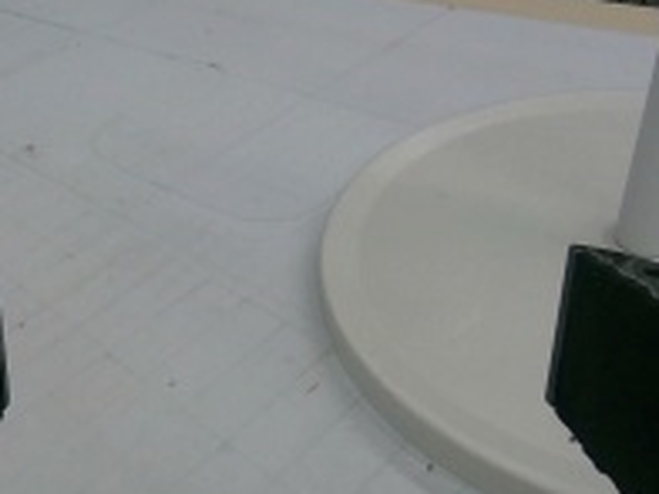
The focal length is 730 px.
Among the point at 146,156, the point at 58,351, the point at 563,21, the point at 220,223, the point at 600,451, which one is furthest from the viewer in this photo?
the point at 563,21

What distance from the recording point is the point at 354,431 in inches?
8.26

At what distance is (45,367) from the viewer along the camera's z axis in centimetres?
23.5

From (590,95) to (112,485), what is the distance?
0.817 feet

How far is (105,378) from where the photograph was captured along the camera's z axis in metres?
0.230

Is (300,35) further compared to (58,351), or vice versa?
(300,35)

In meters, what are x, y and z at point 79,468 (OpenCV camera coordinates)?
(-0.072, 0.064, 0.202)

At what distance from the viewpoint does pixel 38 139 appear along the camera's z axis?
0.370 metres

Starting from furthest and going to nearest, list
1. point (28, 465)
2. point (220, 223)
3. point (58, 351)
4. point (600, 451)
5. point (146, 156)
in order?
point (146, 156), point (220, 223), point (58, 351), point (28, 465), point (600, 451)

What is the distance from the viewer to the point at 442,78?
15.03 inches

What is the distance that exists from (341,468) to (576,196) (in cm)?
13.3

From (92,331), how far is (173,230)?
6.2 cm

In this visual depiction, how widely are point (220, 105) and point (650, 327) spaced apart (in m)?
0.316

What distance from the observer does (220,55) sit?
43.5 cm

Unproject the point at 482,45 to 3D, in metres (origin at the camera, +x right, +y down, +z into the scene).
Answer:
(0.078, -0.107, 0.408)

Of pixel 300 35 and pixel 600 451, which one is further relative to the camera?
pixel 300 35

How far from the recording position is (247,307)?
0.253 meters

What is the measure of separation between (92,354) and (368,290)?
0.095 meters

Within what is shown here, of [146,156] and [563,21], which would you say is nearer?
[146,156]

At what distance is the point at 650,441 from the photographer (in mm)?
91

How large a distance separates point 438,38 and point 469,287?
0.741ft

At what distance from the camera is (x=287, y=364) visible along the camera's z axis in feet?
0.759

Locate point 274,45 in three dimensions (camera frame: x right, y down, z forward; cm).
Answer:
(-3.4, -12.0, 43.9)
